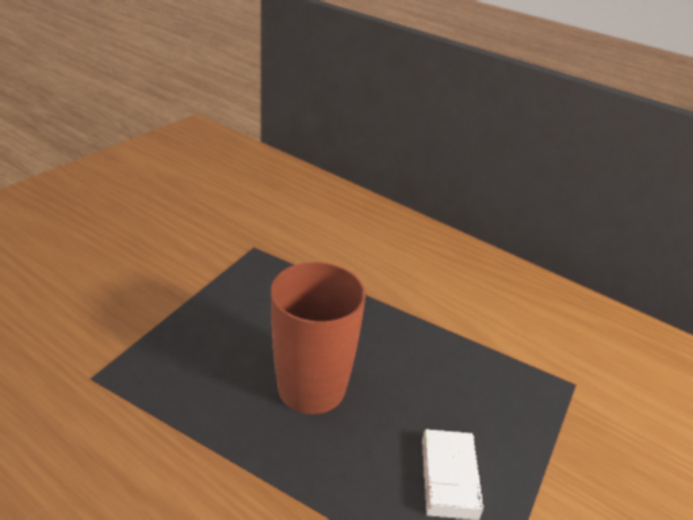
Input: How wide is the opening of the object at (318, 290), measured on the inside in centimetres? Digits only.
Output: 7.5
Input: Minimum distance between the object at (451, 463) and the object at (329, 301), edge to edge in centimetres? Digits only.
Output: 8.1
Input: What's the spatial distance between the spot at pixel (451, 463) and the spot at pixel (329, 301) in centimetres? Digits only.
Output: 17.7
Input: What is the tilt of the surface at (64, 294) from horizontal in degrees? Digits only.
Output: 0
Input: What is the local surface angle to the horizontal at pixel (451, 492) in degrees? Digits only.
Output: 0
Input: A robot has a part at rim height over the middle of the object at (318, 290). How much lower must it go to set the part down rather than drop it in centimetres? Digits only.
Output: 11.9
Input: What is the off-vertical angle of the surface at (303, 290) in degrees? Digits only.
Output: 2
